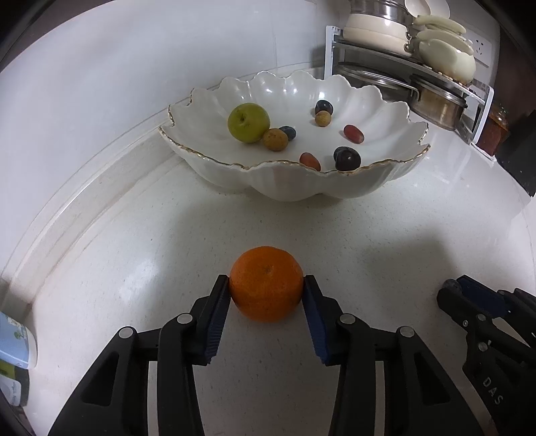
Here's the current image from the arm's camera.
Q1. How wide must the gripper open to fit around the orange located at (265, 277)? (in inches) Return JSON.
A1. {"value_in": 1.6}

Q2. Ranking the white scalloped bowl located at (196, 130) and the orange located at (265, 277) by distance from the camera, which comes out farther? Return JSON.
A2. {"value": "white scalloped bowl"}

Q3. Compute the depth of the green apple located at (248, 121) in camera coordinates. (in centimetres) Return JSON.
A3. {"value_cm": 19.8}

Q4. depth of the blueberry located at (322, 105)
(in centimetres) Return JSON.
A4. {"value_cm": 24.5}

